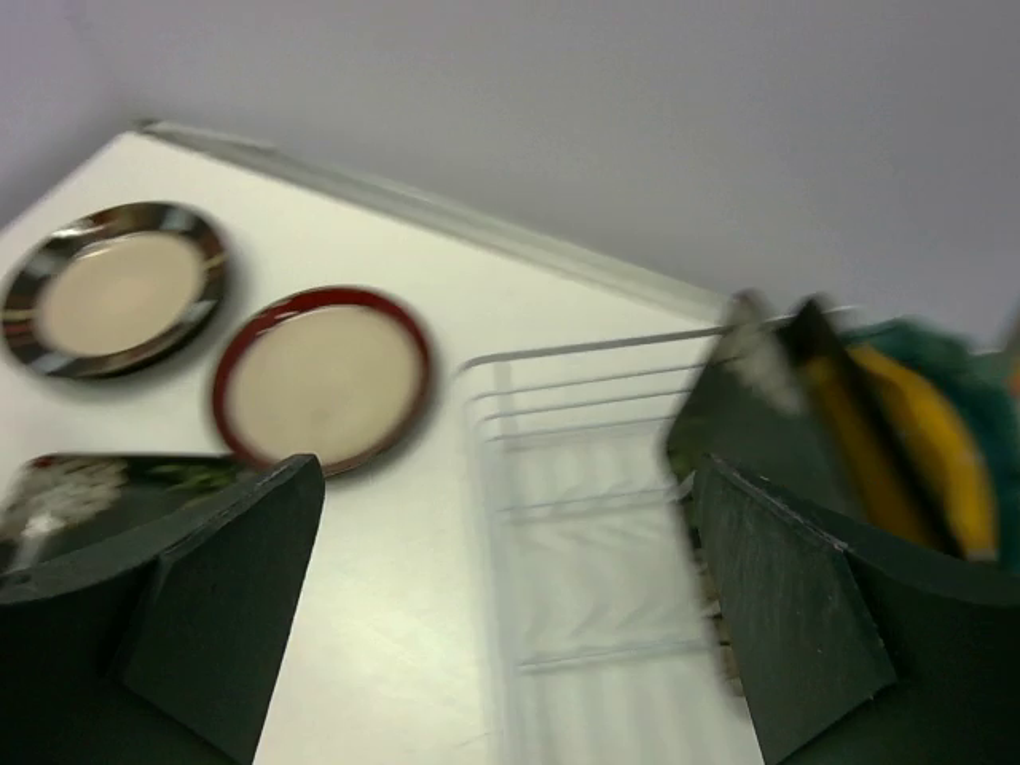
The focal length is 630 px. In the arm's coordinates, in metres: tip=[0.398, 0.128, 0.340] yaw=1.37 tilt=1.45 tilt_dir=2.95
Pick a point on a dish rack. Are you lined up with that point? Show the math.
Dish rack: at (603, 644)
Where the gripper would land if lowered vertically: (522, 686)
Gap right in the image: about 0.057 m
Gap up in the image: about 0.027 m
Image right, in the arm's axes = (cos(yaw), sin(yaw)) = (cos(1.37), sin(1.37)) = (0.199, 0.980)
Image up, in the arm's axes = (-sin(yaw), cos(yaw)) = (-0.980, 0.199)
Move = gap right * image right + gap up * image up = 0.057 * (0.199, 0.980) + 0.027 * (-0.980, 0.199) = (-0.015, 0.061) m
Goal = tip + move = (0.398, 0.128) + (-0.015, 0.061) = (0.383, 0.189) m
Distance to move = sqrt((-0.015)^2 + 0.061^2) = 0.063 m
Lined up (within 0.02 m)? 0.063 >= 0.02, so no
